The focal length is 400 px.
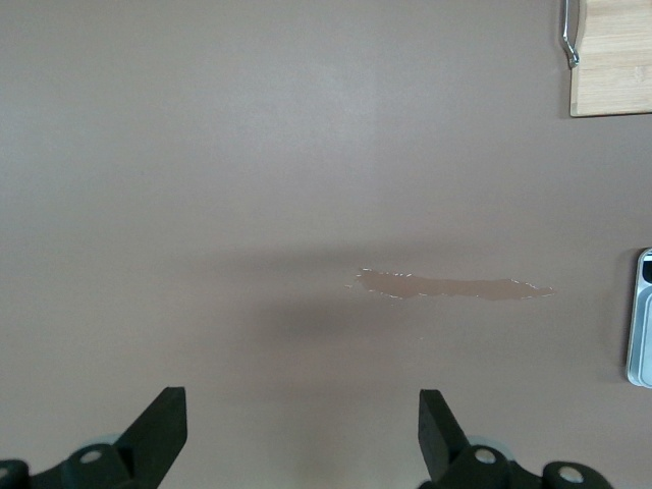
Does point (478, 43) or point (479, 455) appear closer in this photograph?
point (479, 455)

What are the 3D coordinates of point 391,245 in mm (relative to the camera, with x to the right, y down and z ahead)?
(86, -5, 547)

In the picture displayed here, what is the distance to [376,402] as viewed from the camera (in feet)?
1.960

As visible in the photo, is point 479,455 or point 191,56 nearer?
point 479,455

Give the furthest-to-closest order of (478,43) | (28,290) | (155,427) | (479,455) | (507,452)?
(507,452)
(28,290)
(478,43)
(155,427)
(479,455)

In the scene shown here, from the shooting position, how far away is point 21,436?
0.614 m

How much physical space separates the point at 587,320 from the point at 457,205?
0.851 ft

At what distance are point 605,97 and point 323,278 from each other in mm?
437

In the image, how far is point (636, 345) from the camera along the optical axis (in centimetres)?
55.1

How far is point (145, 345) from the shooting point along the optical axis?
22.87 inches

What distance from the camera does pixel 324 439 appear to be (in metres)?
0.611

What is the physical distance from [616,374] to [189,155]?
69.1cm

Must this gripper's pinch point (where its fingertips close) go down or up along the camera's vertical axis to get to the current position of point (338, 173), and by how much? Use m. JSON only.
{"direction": "up", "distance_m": 0.163}

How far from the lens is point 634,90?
49.9 cm

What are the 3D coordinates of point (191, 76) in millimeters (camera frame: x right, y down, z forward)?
(-177, -221, 503)

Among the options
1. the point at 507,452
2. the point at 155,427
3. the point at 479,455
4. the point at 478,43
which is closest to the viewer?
the point at 479,455

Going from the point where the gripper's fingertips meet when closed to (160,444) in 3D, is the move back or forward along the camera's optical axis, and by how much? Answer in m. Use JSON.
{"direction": "back", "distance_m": 0.036}

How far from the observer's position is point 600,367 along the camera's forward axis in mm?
582

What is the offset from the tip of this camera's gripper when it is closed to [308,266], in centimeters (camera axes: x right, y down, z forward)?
(-1.9, -3.8, 39.0)

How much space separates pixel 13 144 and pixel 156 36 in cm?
24.2

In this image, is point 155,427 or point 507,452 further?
point 507,452

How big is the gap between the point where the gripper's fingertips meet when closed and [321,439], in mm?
504

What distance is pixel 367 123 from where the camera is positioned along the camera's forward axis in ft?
1.686

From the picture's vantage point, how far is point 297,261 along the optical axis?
21.77 inches

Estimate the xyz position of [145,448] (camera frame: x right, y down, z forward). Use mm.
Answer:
(-55, 60, 118)

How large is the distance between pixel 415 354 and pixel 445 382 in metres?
0.067

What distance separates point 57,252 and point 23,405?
0.257m
